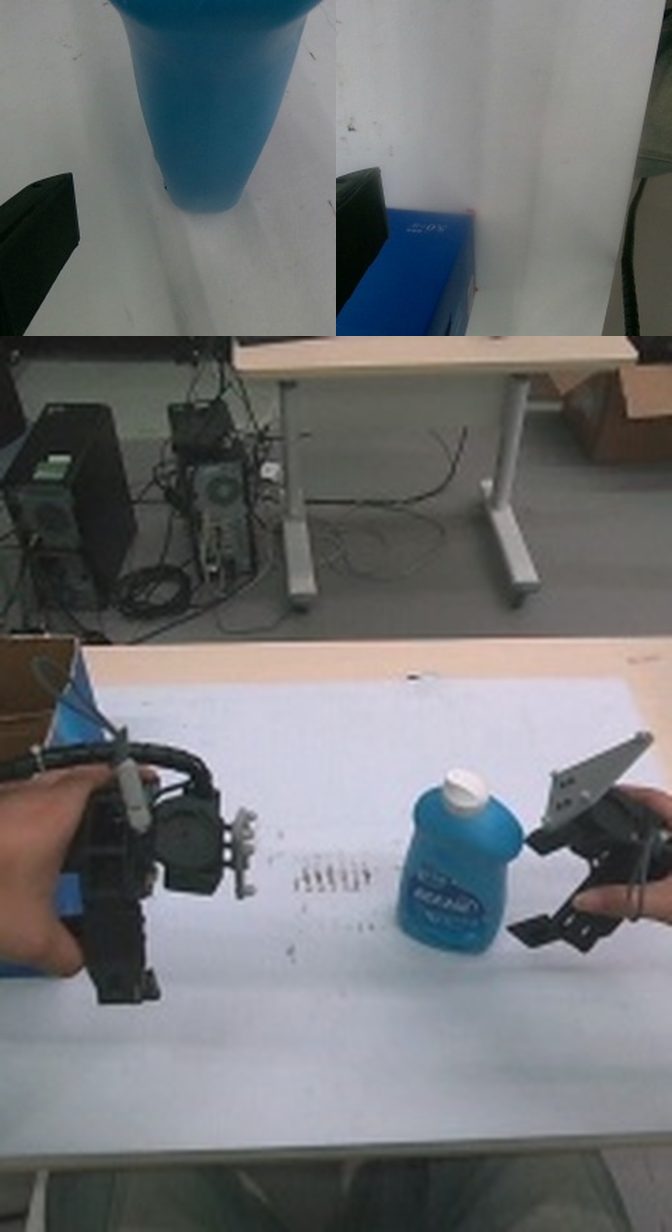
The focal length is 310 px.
Query: Give me the depth of pixel (x=226, y=255). Use a full sentence.
Result: As far as I can tell, pixel (x=226, y=255) is 165 mm from the camera.
Query: Find the real distance, not the image one, between pixel (x=265, y=205) and pixel (x=56, y=237). Use a full sentence.
Result: The Euclidean distance from pixel (x=265, y=205) to pixel (x=56, y=237) measures 122 mm.
Query: Is the separation between pixel (x=265, y=205) and the camera under 290 mm?
Result: yes
